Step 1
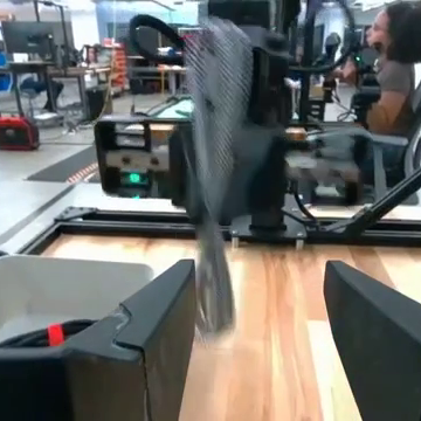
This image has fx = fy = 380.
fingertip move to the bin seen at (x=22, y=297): Left 25.9 cm, down 18.7 cm, forward 28.2 cm.
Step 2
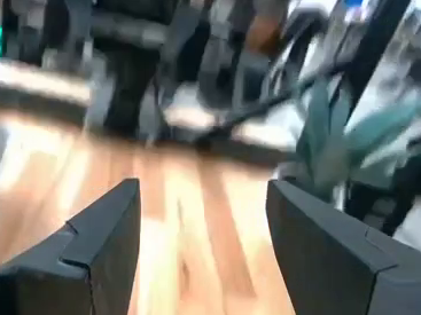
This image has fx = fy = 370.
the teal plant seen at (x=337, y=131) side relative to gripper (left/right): Right.
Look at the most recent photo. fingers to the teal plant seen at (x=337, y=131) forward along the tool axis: 33.3 cm.
